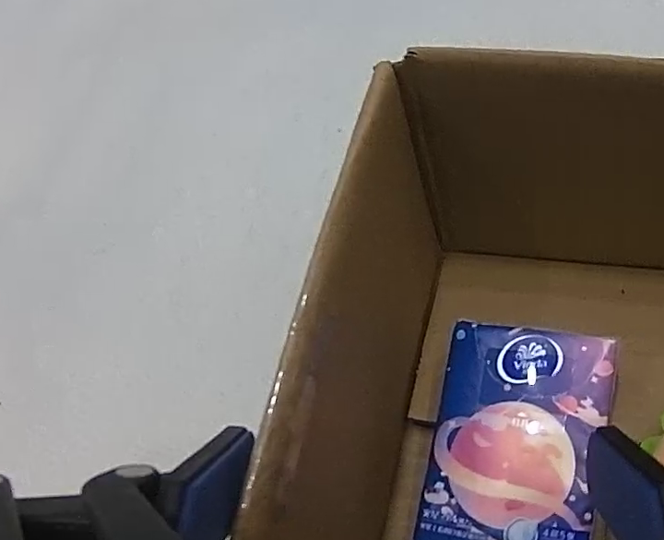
Q: how far away is point x=302, y=271 from the camera in this shot
No need to be exact.
A: 0.29 m
Q: how far away is point x=375, y=155 from the camera in this shot
No need to be exact.
A: 0.18 m
Q: how far away is point x=196, y=332 from the camera in this shot
No need to be exact.
A: 0.29 m
Q: how far away is point x=505, y=426 from the camera in this shot
No need to be exact.
A: 0.18 m
Q: how far away is point x=368, y=485 from the camera in this shot
No need to be exact.
A: 0.19 m
Q: how far away is point x=344, y=401 from the camera in this shot
No need to be exact.
A: 0.17 m
Q: What is the depth value of point x=88, y=381? No need to be exact.
A: 0.30 m
Q: What distance is there between point x=302, y=271 and point x=88, y=381? No need to be exact.
A: 0.11 m
